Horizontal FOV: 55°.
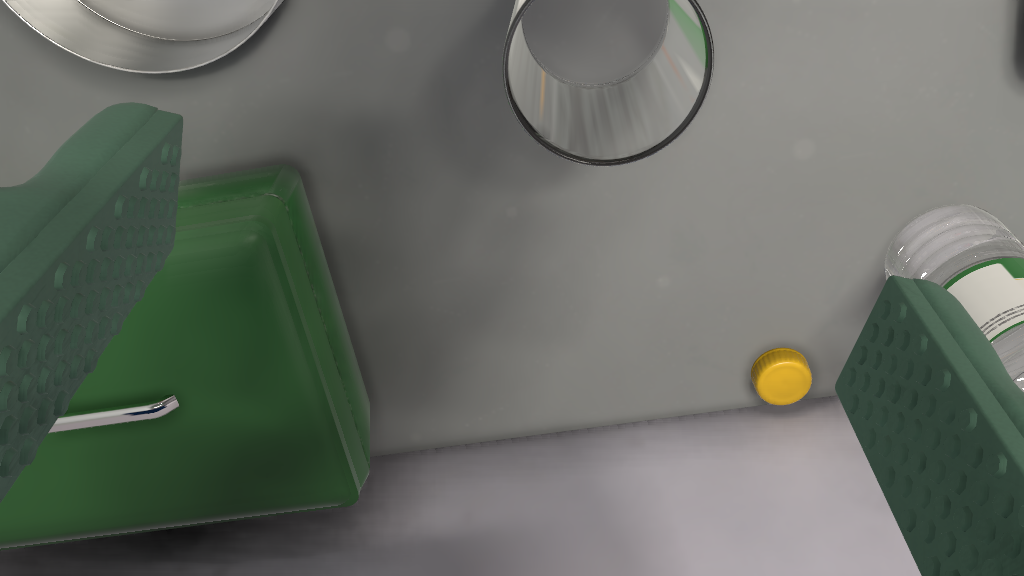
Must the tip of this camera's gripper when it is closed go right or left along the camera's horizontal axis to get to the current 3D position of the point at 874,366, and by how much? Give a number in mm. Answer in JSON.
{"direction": "right", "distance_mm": 51}

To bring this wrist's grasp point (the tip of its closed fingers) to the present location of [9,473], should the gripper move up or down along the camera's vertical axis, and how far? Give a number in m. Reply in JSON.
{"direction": "down", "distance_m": 0.022}

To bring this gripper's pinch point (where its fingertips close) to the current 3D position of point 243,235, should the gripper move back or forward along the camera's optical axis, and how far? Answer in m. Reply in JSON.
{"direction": "forward", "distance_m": 0.271}

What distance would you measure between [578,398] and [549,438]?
3.1 centimetres

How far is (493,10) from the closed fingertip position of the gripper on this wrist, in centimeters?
32.6

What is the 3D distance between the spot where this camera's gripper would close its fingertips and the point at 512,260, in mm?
366

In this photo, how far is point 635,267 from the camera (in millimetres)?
513

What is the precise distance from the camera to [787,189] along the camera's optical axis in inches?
19.29

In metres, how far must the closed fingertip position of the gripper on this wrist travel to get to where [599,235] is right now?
0.36

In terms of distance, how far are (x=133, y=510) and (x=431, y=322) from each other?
0.587 ft

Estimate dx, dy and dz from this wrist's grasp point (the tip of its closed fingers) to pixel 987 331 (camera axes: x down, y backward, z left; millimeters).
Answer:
(22, -260, -195)

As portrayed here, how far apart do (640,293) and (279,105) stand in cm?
20.9

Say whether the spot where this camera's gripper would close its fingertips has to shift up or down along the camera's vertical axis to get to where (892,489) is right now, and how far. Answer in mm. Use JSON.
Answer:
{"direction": "down", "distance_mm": 31}

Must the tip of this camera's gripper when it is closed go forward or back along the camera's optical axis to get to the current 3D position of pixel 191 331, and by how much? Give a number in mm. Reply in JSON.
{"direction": "forward", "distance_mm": 292}

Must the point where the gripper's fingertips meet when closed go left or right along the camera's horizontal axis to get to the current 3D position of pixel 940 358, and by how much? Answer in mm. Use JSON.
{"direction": "right", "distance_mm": 53}

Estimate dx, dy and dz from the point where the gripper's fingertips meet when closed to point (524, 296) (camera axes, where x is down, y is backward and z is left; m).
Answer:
(0.009, -0.377, -0.004)

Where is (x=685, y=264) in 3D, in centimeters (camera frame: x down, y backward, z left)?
(-1.2, -51.2, -9.1)

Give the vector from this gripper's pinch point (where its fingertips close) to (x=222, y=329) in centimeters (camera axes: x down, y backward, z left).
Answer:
(2.3, -29.1, 13.3)

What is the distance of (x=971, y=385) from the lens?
0.399 ft

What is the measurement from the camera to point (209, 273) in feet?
1.39
